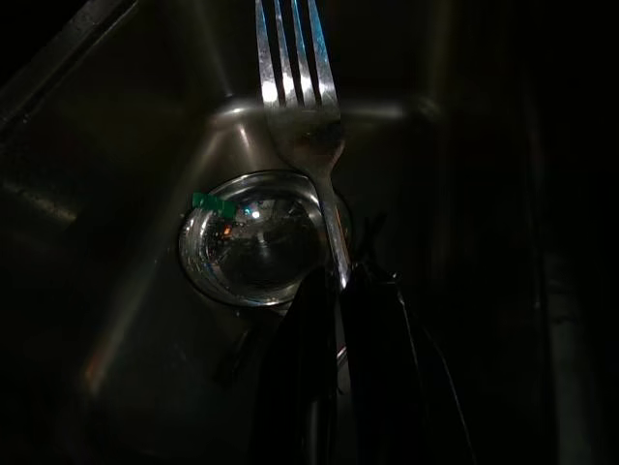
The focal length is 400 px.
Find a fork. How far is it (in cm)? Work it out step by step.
Pixel: (306, 123)
Edges: (278, 149), (343, 136)
Size in the image = sqrt((343 - 278)**2 + (149 - 136)**2) = 66 px
Real size ~ 2.1 cm
Depth = focal length * real size / size in the image = 400 * 2.1 / 66 = 12.7 cm
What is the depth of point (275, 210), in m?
0.355
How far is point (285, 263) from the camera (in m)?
0.338
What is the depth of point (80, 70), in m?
0.328
